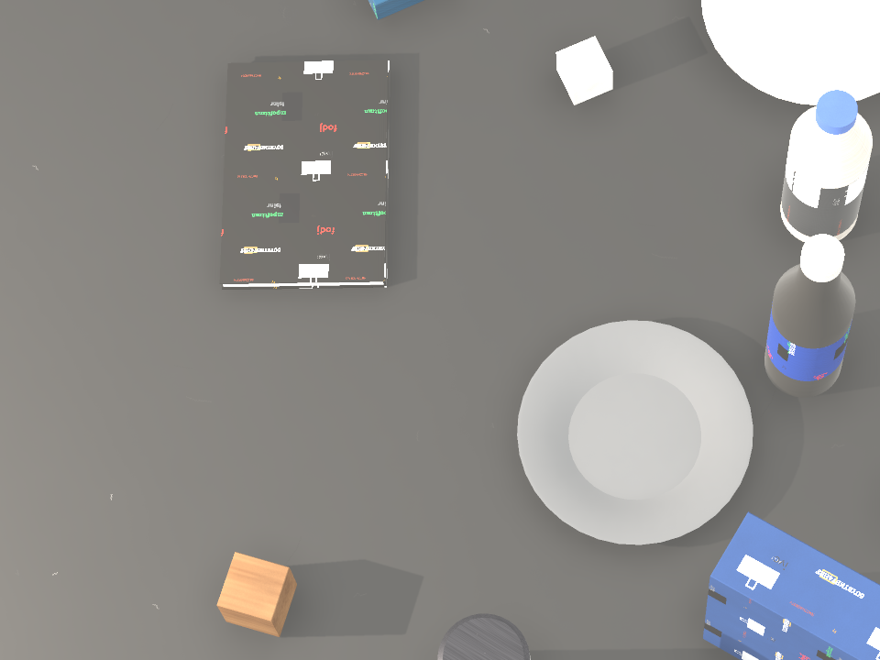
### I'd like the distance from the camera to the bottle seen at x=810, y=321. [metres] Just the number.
1.99

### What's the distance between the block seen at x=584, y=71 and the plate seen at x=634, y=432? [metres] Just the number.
0.30

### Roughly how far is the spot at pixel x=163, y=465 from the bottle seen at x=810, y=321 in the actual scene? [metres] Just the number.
0.52

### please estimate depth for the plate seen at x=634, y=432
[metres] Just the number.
2.13

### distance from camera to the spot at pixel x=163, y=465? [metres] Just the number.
2.15

